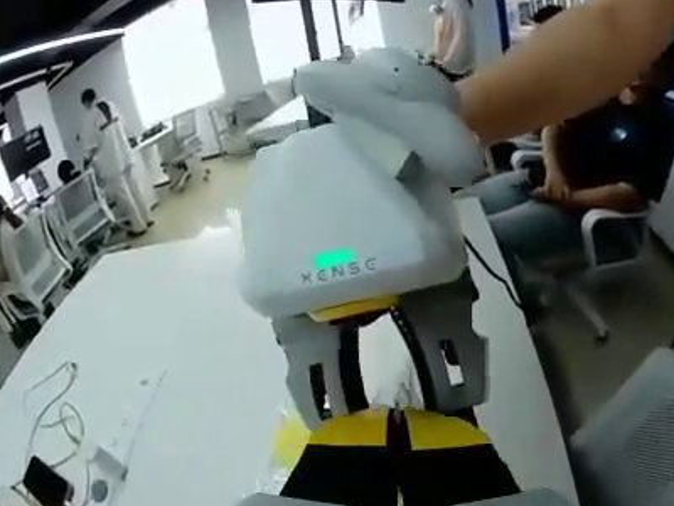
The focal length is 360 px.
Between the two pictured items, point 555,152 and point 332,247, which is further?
point 555,152

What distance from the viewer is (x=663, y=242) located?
133.5cm

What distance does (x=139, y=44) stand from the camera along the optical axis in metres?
4.238

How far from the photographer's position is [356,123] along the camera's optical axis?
0.093 m

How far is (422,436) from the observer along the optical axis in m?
0.089

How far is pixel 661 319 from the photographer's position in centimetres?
101.5

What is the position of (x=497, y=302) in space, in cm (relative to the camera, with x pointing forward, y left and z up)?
(48.8, -23.7, -7.6)

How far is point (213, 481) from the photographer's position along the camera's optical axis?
0.355 metres

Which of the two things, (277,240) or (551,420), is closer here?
(277,240)

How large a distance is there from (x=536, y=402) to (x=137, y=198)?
12.697 feet

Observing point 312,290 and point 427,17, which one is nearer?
point 312,290

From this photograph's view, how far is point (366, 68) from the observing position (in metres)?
0.086

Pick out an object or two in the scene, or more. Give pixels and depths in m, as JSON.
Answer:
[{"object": "table", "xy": [172, 343], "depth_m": 0.596}, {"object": "yellow block", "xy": [294, 439], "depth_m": 0.349}, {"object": "seated person", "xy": [593, 157], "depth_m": 0.877}]

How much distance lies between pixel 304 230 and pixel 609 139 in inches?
45.08

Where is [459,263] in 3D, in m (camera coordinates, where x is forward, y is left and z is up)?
(0.093, -0.033, -0.003)

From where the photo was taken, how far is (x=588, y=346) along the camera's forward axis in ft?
3.542

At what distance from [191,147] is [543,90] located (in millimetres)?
4855

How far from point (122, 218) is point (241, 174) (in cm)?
150.9
